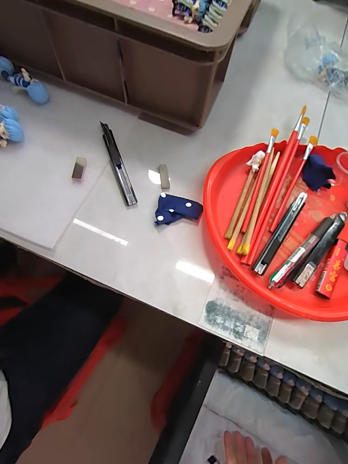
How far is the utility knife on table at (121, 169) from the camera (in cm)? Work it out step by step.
Edge pixels: (102, 122), (133, 206)
Real size parallel to the image plane ~ 12.6 cm
Size in pixels = sqrt((133 - 102)**2 + (206 - 122)**2) = 90 px
Focal length ~ 220 px
Depth = focal length * real size / size in pixels = 220 * 12.6 / 90 = 30.8 cm
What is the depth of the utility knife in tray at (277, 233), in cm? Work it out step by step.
Edge pixels: (306, 193), (256, 273)
Real size parallel to the image plane ~ 12.4 cm
Size in pixels = sqrt((306 - 256)**2 + (273 - 193)**2) = 94 px
Depth = focal length * real size / size in pixels = 220 * 12.4 / 94 = 29.0 cm
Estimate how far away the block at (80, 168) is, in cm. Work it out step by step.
Edge pixels: (82, 157), (76, 181)
Real size parallel to the image plane ~ 3.5 cm
Size in pixels = sqrt((82 - 76)**2 + (181 - 157)**2) = 25 px
Depth = focal length * real size / size in pixels = 220 * 3.5 / 25 = 30.8 cm
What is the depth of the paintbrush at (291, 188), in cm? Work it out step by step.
Edge pixels: (315, 136), (271, 232)
Real size parallel to the image plane ~ 14.9 cm
Size in pixels = sqrt((315 - 271)**2 + (232 - 136)**2) = 106 px
Depth = focal length * real size / size in pixels = 220 * 14.9 / 106 = 30.9 cm
